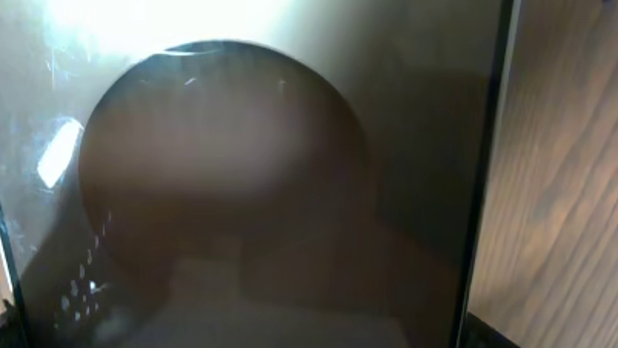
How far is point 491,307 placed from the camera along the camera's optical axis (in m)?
0.307

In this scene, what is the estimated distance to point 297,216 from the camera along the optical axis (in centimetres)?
8.2

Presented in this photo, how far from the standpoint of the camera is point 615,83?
23.6 centimetres

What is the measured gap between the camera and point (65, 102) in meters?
0.077

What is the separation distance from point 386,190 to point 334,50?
2.4 cm

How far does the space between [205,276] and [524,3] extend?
0.582 ft

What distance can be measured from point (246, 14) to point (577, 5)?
18.2cm

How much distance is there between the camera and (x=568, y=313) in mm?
328

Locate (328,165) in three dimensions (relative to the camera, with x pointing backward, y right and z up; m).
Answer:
(-0.081, 0.003, 0.001)

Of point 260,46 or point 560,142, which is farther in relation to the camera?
point 560,142

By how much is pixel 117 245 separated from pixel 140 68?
29mm

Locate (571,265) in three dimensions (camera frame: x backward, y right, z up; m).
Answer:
(-0.302, 0.147, -0.052)

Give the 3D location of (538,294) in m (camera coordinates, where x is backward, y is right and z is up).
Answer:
(-0.310, 0.133, -0.071)

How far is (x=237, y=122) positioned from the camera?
0.076m

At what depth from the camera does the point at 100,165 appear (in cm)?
7.6

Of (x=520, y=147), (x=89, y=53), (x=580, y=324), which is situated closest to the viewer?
(x=89, y=53)

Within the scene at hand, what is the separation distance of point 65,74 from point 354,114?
0.154 ft

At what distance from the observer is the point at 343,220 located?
0.084 meters

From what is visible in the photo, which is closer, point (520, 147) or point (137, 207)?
point (137, 207)

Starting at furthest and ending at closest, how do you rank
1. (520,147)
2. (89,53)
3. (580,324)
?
(580,324) → (520,147) → (89,53)

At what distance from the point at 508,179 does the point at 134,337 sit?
0.695 feet

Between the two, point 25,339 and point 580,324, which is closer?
point 25,339

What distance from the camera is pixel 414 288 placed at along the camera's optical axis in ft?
0.291
